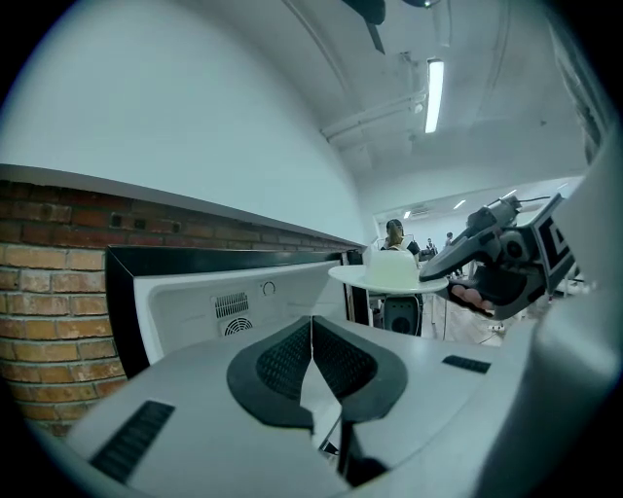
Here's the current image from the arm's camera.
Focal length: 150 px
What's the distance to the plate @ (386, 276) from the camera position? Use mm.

169 millimeters

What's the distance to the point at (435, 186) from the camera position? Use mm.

2238 millimeters

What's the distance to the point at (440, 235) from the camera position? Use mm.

3501 millimeters

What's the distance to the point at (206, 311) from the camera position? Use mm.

259 millimeters

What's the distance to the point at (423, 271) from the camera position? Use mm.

159 millimeters

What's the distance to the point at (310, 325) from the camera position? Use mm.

97 millimeters

